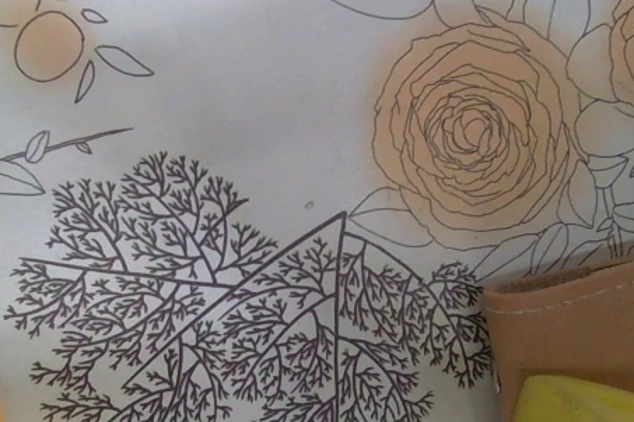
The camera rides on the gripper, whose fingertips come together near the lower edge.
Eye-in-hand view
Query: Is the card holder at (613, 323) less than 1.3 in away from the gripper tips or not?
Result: no
